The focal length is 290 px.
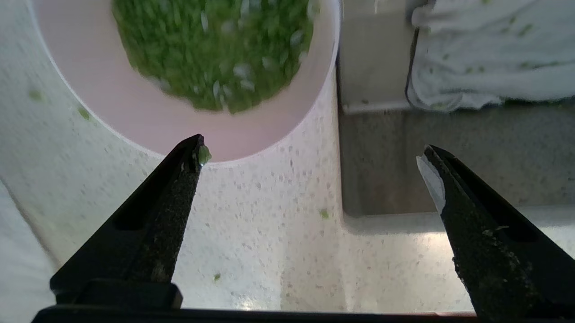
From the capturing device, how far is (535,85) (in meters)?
0.319

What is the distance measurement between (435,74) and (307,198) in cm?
23.2

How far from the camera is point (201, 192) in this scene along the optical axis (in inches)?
9.14

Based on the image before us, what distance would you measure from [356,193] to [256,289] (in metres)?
0.131

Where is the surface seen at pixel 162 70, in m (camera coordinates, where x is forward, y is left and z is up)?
(0.179, 0.079, 0.057)

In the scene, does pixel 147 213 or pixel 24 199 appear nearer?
pixel 147 213

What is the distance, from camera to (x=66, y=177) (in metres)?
0.234

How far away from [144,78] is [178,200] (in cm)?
12.2

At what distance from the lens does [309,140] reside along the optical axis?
186mm

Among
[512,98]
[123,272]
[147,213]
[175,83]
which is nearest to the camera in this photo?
[123,272]

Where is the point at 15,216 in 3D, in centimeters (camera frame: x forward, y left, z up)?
(25.1, 23.9, -4.7)

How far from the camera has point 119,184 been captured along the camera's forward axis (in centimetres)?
23.4

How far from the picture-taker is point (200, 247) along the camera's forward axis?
10.21 inches

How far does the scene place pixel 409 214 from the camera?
224mm

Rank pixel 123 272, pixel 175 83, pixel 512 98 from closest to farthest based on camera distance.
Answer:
pixel 123 272, pixel 175 83, pixel 512 98

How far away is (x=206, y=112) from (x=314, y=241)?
13.1 centimetres

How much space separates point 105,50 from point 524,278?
0.699 feet

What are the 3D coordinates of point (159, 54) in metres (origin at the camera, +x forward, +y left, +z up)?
(0.176, 0.079, 0.066)

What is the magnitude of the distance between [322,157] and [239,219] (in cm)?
9.2

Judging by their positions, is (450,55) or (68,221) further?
(450,55)

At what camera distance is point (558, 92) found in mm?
319

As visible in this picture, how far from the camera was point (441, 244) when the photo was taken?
0.231 meters

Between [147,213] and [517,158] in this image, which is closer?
[147,213]
